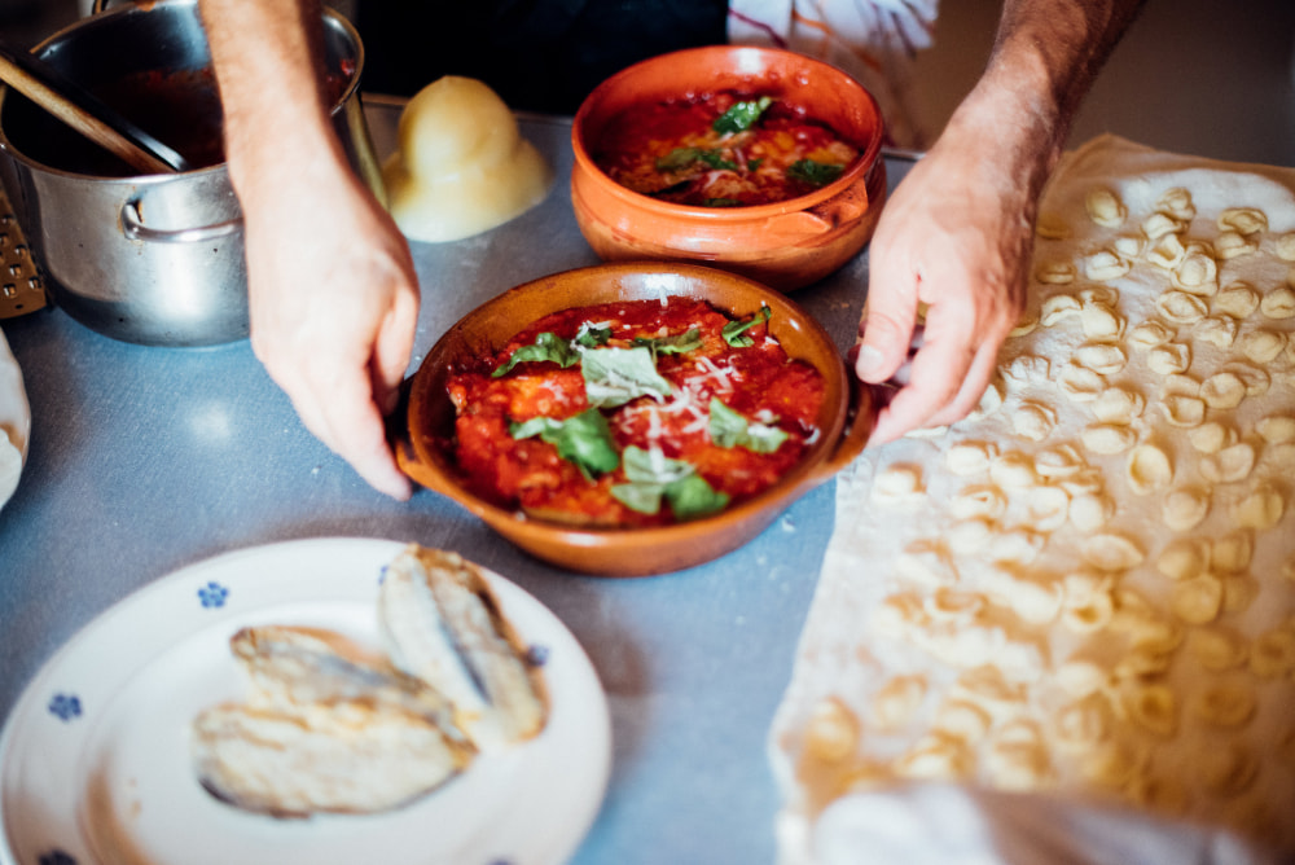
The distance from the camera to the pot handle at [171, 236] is 73.6 cm.
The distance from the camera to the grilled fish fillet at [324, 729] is 58.1 cm.
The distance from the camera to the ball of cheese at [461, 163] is 90.4 cm.
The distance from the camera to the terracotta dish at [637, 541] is 62.0 cm.
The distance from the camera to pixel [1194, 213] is 86.4 cm.
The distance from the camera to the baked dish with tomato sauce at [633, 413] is 68.6 cm.
